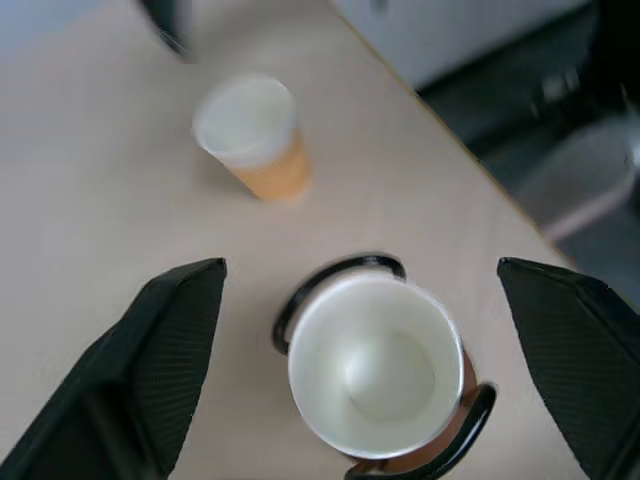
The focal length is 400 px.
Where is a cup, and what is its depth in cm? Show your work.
Location: (245, 122)
Edges: (230, 170), (293, 100)
Size in pixels = √((293 − 230)² + (170 − 100)²) = 94 px
Actual size ≈ 6.6 cm
Distance from the camera = focal length × actual size ÷ size in pixels = 400 × 6.6 ÷ 94 = 28.1 cm
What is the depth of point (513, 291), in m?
0.099
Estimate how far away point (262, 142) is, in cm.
27.0
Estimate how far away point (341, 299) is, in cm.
19.2
